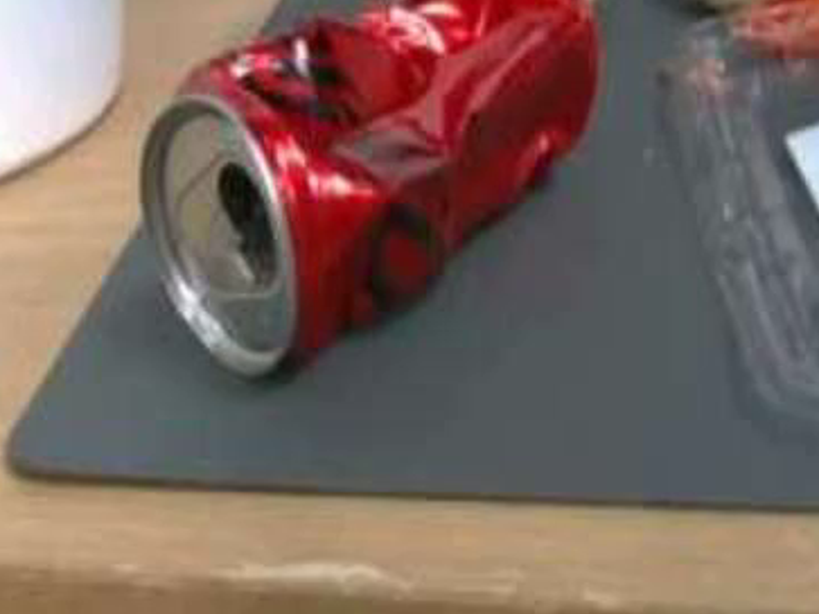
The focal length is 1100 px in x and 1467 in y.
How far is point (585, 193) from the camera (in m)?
0.345
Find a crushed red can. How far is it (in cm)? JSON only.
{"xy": [375, 145], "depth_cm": 27.5}
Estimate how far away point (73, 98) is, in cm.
42.0
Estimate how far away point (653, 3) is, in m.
0.474
